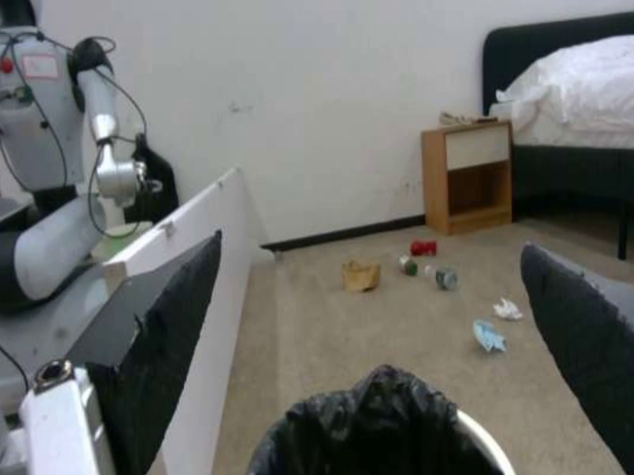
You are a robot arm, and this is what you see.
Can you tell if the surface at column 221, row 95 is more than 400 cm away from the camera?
no

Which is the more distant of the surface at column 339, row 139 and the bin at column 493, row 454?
the surface at column 339, row 139

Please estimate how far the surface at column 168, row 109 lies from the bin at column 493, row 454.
~214 cm

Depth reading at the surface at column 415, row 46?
~220 cm

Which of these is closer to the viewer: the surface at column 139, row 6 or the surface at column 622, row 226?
the surface at column 622, row 226

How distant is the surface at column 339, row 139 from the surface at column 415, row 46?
~60 cm

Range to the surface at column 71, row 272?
~120 cm

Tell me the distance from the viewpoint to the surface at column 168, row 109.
~213 cm

